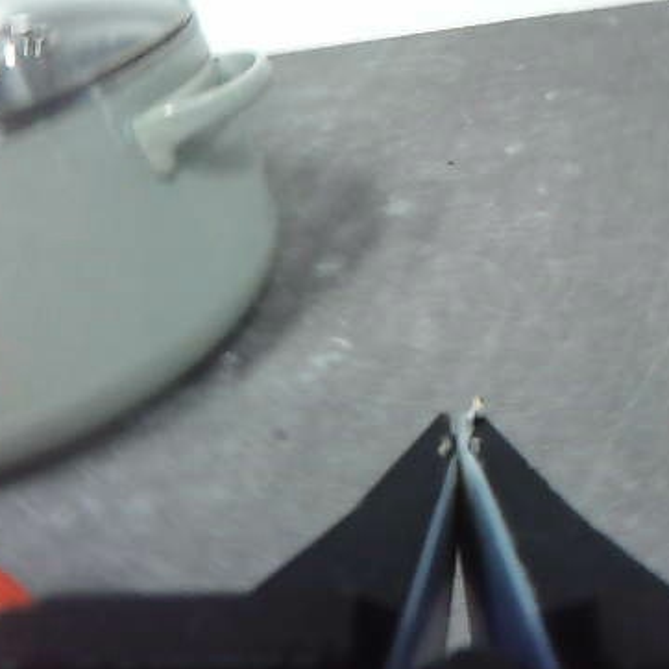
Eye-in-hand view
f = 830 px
- If the arm reached for the image centre instead of the pot located at (69, 217), which way would it be off from the pot located at (69, 217), left or right?
a) right b) left
- a) right
- If this picture were projected onto a translucent screen, which side would the pot located at (69, 217) be on for someone watching from behind it: right or left?
a) left b) right
- b) right
